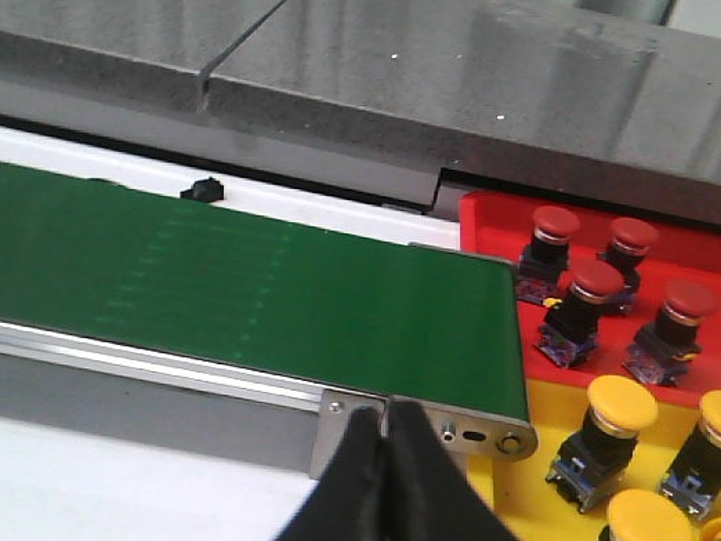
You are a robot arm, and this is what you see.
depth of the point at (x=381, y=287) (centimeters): 43
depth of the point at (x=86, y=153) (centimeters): 65
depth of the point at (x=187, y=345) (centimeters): 36
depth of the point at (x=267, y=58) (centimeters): 66
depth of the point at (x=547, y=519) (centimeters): 38
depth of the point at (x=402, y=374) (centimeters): 36
